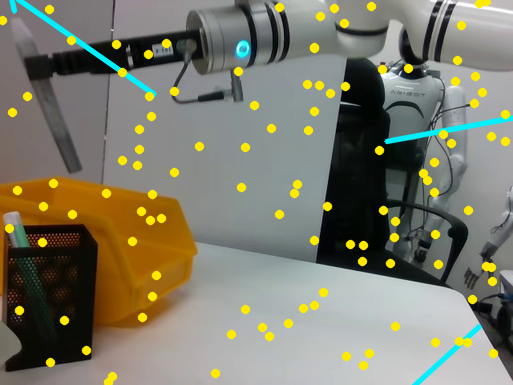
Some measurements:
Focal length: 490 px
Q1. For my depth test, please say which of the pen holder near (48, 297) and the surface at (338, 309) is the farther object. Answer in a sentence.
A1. Of the pen holder near (48, 297) and the surface at (338, 309), the one sitting further away is the surface at (338, 309).

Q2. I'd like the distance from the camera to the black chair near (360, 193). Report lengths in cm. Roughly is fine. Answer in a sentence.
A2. The black chair near (360, 193) has a depth from the camera of 199 centimetres.

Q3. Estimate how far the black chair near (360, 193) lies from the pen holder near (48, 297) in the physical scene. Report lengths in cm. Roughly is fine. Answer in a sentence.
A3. The 3D distance between the pen holder near (48, 297) and the black chair near (360, 193) comes to 169 centimetres.

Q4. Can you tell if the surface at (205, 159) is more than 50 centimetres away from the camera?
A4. Yes.

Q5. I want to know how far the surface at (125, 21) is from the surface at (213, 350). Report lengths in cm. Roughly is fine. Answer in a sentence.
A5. The direct distance between the surface at (125, 21) and the surface at (213, 350) works out to 59 centimetres.

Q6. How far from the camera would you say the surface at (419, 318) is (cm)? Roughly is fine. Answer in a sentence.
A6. The surface at (419, 318) lies at roughly 64 centimetres from the camera.

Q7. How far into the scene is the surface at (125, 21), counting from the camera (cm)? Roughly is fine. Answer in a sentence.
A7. The camera's distance to the surface at (125, 21) comes out to 83 centimetres.

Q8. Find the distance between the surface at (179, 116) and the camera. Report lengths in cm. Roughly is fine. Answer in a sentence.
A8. In this image, the depth of the surface at (179, 116) is roughly 85 centimetres.

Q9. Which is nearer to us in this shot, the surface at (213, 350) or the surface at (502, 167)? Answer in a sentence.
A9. When the surface at (213, 350) and the surface at (502, 167) are compared by distance to the camera, the closer is the surface at (213, 350).

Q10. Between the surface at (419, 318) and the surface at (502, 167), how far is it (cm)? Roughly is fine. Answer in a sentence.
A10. The direct distance between the surface at (502, 167) and the surface at (419, 318) works out to 223 centimetres.

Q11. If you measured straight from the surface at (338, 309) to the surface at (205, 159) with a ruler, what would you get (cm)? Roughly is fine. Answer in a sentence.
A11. In the real scene, the surface at (338, 309) and the surface at (205, 159) are separated by 37 centimetres, point to point.

